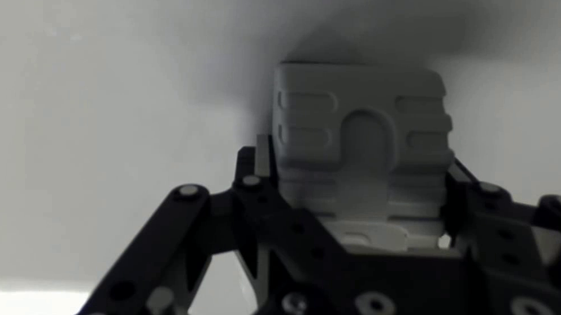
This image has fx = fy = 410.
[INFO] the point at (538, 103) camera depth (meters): 0.20
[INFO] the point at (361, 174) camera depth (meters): 0.15
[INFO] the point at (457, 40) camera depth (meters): 0.18
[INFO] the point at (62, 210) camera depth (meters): 0.20
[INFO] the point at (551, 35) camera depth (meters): 0.18
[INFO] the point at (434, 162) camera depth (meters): 0.14
